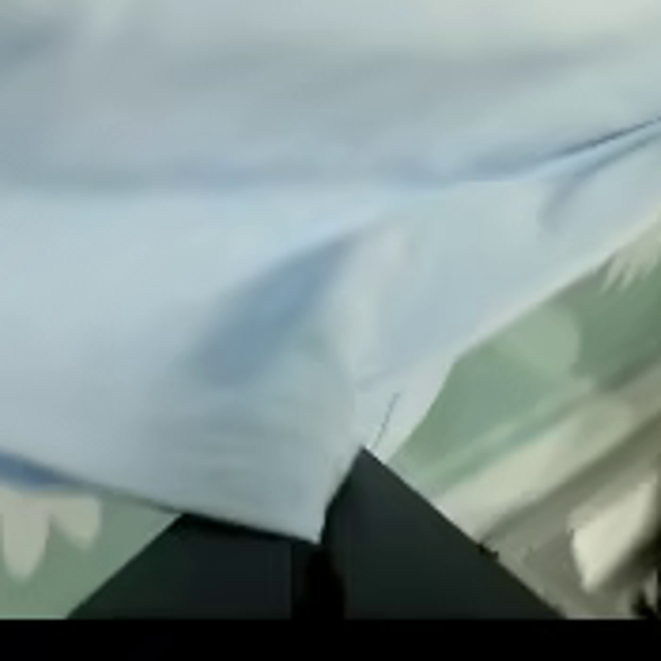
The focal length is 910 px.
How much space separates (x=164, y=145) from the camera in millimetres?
216

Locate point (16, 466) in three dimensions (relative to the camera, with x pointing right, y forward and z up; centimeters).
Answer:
(-8.0, 23.2, -3.5)

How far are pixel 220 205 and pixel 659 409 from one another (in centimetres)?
40.7

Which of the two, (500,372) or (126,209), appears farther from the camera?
(500,372)

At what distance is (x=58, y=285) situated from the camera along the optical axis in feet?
0.702

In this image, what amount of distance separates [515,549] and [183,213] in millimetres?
330

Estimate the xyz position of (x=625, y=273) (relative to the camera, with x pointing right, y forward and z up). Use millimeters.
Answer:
(139, 429, 27)

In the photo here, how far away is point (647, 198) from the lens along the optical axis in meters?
0.387

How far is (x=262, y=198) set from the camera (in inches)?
9.72

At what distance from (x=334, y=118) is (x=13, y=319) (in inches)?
4.03

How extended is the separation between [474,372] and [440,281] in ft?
0.220

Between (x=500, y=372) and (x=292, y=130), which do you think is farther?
(x=500, y=372)

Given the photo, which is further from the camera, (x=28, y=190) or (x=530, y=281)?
(x=530, y=281)

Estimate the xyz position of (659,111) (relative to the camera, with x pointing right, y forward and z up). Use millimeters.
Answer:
(134, 370, 90)

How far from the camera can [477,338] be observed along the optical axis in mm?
361

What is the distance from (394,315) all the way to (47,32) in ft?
0.534

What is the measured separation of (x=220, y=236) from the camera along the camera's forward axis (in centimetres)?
24.2

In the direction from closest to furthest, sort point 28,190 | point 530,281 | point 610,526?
point 28,190
point 530,281
point 610,526

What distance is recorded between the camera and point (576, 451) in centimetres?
49.8

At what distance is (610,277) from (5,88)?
0.308 meters

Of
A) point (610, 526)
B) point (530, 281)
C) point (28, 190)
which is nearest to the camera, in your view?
point (28, 190)

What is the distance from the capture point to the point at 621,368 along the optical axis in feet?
1.593

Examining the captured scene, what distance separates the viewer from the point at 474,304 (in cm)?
34.5
